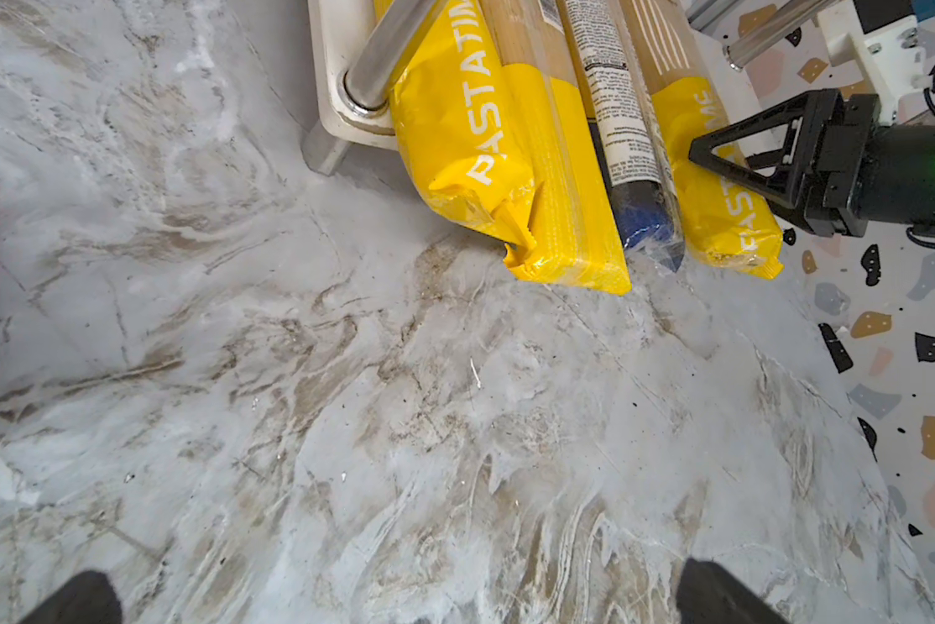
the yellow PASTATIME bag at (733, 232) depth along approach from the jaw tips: 30.2 cm
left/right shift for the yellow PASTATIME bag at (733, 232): 23.6 cm right
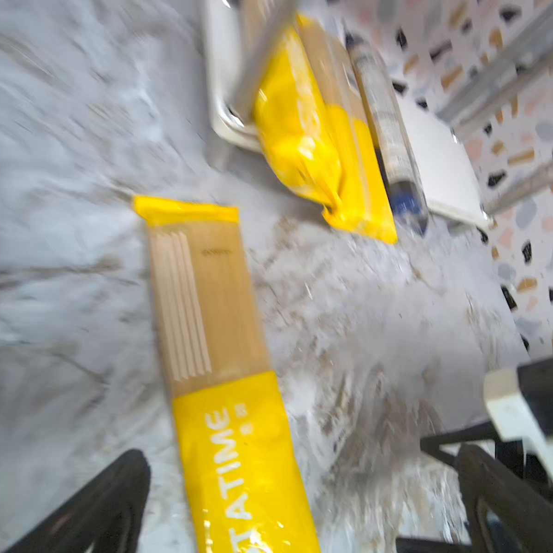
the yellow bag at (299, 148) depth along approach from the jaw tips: 20.1 cm
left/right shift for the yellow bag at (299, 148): 0.1 cm left
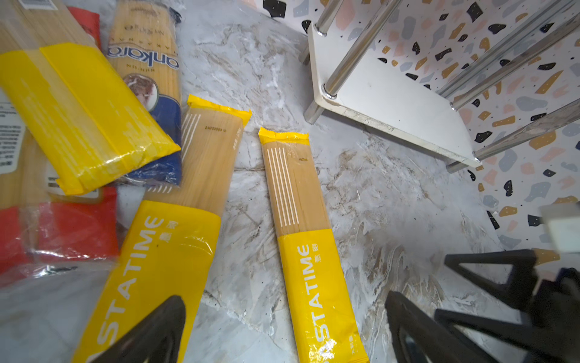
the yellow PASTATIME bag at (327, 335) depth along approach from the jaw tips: 7.3 cm
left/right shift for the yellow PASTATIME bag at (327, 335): 4.7 cm right
